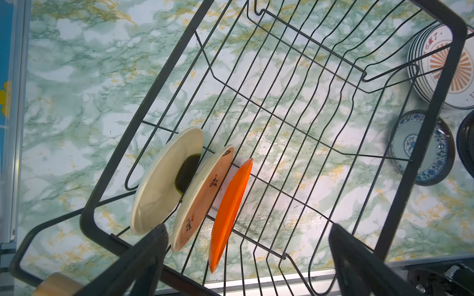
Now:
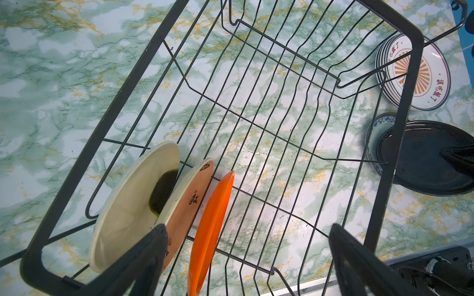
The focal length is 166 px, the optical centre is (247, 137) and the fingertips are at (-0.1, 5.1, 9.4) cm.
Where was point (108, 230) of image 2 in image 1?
[143, 202]
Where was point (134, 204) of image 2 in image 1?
[162, 183]
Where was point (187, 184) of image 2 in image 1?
[209, 169]
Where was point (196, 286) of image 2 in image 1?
[216, 258]
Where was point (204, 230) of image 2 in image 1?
[225, 211]
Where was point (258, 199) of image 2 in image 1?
[274, 188]
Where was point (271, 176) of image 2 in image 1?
[288, 167]
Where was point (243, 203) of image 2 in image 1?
[259, 190]
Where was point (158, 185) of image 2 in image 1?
[183, 167]
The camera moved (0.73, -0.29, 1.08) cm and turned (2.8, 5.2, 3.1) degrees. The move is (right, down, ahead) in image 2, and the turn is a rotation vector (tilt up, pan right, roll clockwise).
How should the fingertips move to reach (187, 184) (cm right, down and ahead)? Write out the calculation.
Match in image 1: (209, 169)
Lens distortion: small
Without the rotation = (209, 169) rotated by (-2.8, -5.2, -3.1) degrees = (194, 181)
Disparity in x = 194 - 187 = 7 px, too small to triangulate
Depth by eye: about 17.3 cm
Right of the camera: about -6.3 cm
Down from the camera: about 4.6 cm
Offset = (right, down, depth) - fingertips = (-6.3, 4.6, 17.3) - (-0.1, 5.1, 9.4) = (-6.2, -0.5, 7.9) cm
Between the fingers? no
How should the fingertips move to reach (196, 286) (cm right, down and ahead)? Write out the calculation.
Match in image 1: (216, 258)
Lens distortion: small
Without the rotation = (216, 258) rotated by (-2.8, -5.2, -3.1) degrees = (206, 276)
Disparity in x = 206 - 196 = 10 px
Pixels from centre = 206 - 247 = -41 px
Depth = (focal length * move right - pixels from centre * move ahead) / disparity = (166 * 0.73 - (-41) * 1.08) / 10 = (121.18 - (-44.28)) / 10 = 165.46 / 10 = 16.5 cm
Right of the camera: about -5.1 cm
Down from the camera: about 13.9 cm
Offset = (right, down, depth) - fingertips = (-5.1, 13.9, 16.5) - (-0.1, 5.1, 9.4) = (-5.0, 8.8, 7.1) cm
Between the fingers? no
